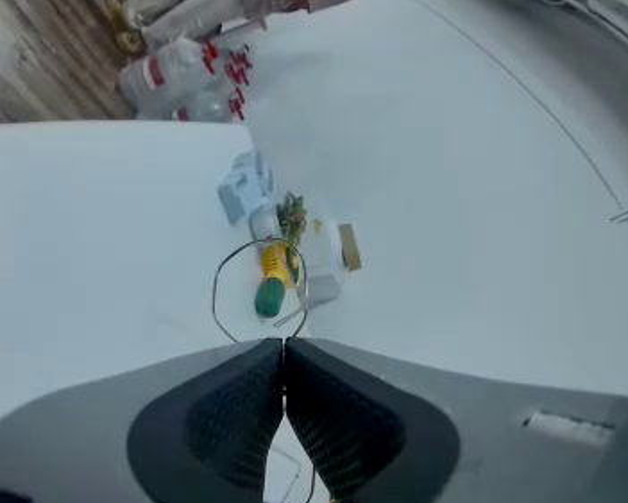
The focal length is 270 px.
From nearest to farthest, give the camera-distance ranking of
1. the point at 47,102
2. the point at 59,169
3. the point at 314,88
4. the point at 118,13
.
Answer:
the point at 59,169, the point at 47,102, the point at 118,13, the point at 314,88

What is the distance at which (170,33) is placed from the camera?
1.03m

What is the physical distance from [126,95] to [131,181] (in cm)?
141.9

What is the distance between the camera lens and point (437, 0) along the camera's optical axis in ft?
6.05

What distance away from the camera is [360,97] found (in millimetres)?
1486

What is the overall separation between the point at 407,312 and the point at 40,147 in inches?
41.96

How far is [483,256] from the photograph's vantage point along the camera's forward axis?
1011 millimetres

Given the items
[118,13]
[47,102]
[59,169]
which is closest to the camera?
[59,169]

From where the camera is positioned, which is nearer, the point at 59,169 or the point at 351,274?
the point at 59,169

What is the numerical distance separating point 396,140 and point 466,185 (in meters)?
0.42

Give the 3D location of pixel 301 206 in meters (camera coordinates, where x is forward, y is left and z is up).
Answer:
(0.392, 0.018, 0.065)

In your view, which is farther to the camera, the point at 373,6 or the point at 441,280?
the point at 373,6

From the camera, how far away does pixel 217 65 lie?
1.18 m

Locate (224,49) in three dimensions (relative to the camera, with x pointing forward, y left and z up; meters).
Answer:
(1.353, 0.553, 1.267)

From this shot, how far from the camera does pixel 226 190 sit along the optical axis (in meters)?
0.31

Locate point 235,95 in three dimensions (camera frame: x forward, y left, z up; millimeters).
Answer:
(1311, 435, 865)

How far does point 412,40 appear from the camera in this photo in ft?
5.37

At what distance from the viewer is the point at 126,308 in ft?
0.55

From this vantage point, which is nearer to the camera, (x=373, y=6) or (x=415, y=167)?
(x=415, y=167)

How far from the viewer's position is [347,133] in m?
1.39

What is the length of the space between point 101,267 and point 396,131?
1.46m

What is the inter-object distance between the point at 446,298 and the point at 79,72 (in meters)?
1.82

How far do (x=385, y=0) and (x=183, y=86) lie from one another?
2.37 meters
